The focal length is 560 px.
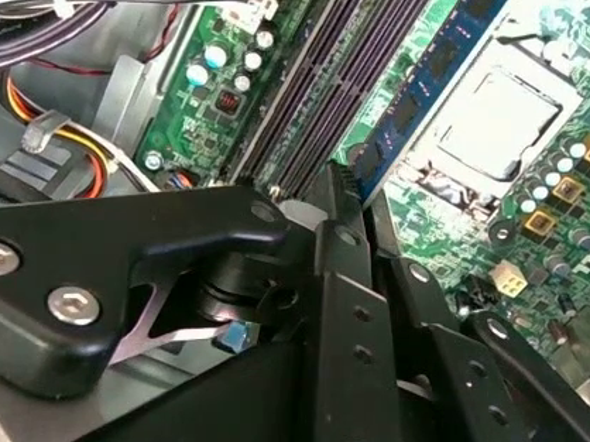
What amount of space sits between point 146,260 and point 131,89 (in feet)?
0.48

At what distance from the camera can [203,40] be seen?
8.10 inches

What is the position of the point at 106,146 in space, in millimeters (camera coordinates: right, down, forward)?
(-72, -29, 216)

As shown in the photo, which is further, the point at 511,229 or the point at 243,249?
the point at 511,229

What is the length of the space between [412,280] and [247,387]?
0.190ft

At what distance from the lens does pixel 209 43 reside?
0.20 meters

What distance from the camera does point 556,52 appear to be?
205mm

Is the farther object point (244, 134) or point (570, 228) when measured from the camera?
point (570, 228)

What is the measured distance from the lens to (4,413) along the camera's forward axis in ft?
0.22

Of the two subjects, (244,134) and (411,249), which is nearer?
(244,134)

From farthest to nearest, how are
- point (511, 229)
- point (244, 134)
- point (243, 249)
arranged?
point (511, 229) > point (244, 134) > point (243, 249)

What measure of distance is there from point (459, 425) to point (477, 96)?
15.8 centimetres

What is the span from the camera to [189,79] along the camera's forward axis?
8.15 inches

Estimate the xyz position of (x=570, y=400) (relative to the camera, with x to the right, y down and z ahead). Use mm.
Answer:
(54, 35, 107)

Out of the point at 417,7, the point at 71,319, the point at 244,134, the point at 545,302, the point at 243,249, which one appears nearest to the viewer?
the point at 71,319

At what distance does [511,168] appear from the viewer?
0.742ft

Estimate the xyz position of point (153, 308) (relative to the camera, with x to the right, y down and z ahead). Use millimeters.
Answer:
(-25, 16, 100)

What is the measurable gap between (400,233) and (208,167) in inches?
3.48

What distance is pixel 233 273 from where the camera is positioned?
111mm

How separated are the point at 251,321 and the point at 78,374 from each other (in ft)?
0.15

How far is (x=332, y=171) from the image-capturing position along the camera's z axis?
16.3 centimetres

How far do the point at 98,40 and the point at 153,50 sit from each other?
0.080 ft

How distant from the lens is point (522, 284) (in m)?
0.25
